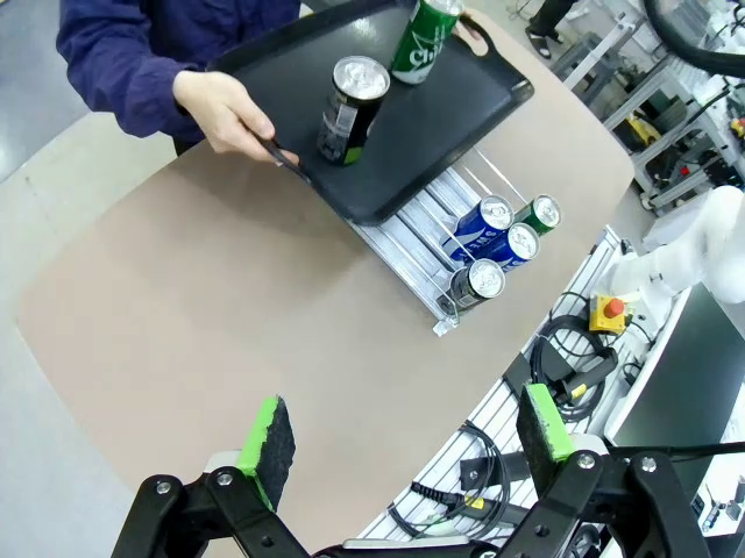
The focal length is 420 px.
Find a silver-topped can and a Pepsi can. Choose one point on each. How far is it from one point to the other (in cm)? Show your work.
Silver-topped can: pixel (477, 281), depth: about 52.2 cm
Pepsi can: pixel (484, 223), depth: about 53.6 cm
Offset in the image plane: about 7.8 cm
Depth offset = 53.6 - 52.2 = 1.4 cm
Distance = sqrt(offset in the image plane^2 + depth offset^2) = sqrt(7.8^2 + 1.4^2) = 7.9 cm
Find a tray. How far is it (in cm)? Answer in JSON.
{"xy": [431, 122], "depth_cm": 55.7}
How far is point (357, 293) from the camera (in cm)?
60.9
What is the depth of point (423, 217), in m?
0.663
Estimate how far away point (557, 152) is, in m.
0.802
